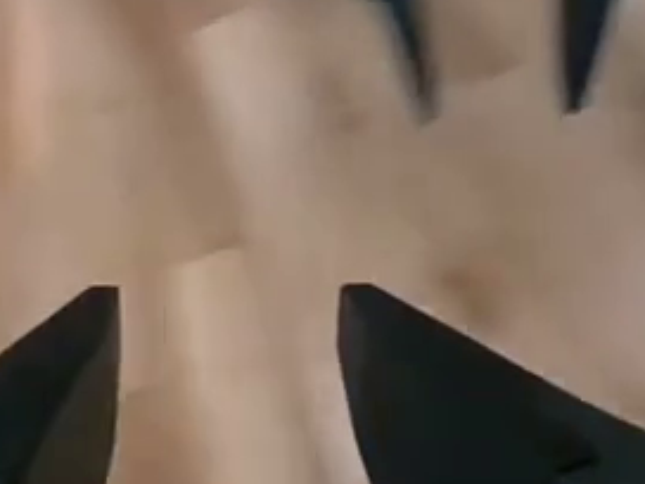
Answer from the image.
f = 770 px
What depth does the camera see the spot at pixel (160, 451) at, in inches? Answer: 11.2
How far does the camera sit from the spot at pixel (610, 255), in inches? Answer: 12.0
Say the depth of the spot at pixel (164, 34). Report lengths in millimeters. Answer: 410
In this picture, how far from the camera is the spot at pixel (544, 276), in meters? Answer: 0.304
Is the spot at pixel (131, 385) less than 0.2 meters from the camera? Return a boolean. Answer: False
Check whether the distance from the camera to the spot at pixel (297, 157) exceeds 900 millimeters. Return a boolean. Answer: False
